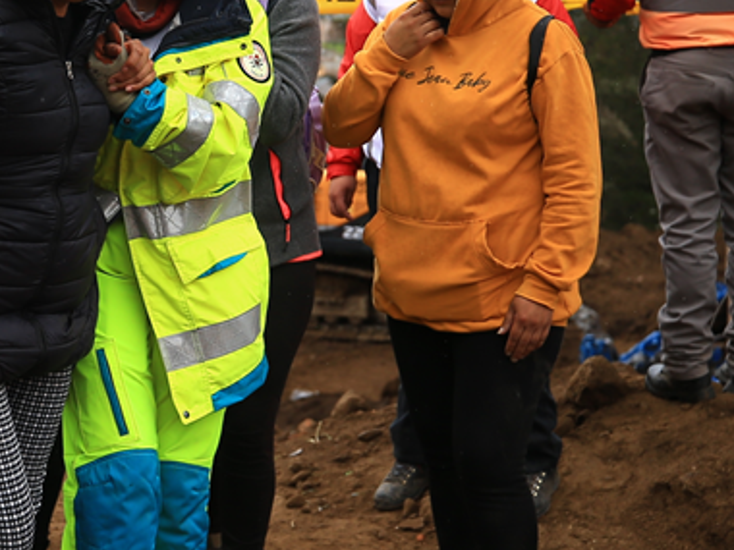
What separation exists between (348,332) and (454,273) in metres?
5.96

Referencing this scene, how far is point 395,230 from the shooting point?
3833mm

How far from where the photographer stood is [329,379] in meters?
8.93

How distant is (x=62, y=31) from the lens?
3.06 m

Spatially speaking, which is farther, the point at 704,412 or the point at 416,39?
the point at 704,412

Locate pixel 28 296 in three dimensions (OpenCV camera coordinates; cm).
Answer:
(-74, 5, 304)

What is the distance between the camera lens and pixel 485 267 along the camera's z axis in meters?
3.70

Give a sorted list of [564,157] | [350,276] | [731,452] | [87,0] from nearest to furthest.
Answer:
[87,0] < [564,157] < [731,452] < [350,276]

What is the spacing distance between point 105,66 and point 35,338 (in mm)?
622

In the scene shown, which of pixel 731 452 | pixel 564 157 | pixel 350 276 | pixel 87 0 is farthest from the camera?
pixel 350 276

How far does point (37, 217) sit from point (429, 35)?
4.07 ft

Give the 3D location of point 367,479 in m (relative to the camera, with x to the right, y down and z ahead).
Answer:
(0.00, 0.88, 6.14)

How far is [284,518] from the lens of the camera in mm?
5835

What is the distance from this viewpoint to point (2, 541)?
9.87 ft

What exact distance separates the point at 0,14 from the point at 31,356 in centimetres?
75

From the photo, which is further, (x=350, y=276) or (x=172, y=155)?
(x=350, y=276)

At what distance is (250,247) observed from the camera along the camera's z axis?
11.5ft

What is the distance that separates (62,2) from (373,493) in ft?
11.0

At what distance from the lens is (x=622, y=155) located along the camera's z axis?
14677 millimetres

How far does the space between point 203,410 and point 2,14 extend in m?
1.05

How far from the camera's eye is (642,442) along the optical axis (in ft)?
18.9

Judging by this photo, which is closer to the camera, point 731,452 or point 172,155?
point 172,155

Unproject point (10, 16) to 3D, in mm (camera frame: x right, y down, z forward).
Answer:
(-763, -563, 2976)
